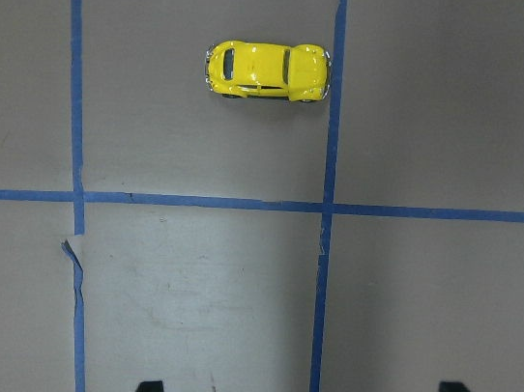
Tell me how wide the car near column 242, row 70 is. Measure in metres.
0.046 meters.
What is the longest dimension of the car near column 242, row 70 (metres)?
0.114 meters.
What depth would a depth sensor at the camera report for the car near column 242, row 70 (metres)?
0.389 meters.
